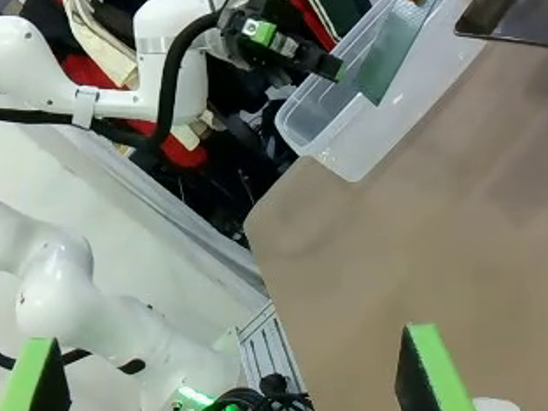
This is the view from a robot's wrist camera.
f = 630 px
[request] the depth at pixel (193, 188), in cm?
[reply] About 261.2 cm from the camera.
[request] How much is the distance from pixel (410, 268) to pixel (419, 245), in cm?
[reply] Approximately 2.8 cm.
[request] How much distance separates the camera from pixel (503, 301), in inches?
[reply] Its depth is about 21.6 in.
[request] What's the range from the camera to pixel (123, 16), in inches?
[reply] Pixel (123, 16) sits about 75.8 in away.
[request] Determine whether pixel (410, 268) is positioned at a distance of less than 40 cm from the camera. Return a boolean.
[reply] False
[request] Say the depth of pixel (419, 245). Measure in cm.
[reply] It's roughly 69.7 cm from the lens.
